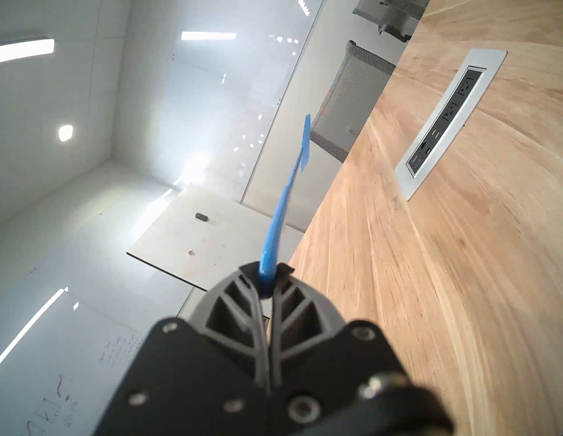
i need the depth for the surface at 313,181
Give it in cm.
298.1
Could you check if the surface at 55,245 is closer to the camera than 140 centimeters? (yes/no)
no
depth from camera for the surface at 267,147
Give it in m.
2.873
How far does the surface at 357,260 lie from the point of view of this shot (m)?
0.519
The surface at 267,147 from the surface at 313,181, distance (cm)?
62.3
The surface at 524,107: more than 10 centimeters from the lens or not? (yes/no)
yes
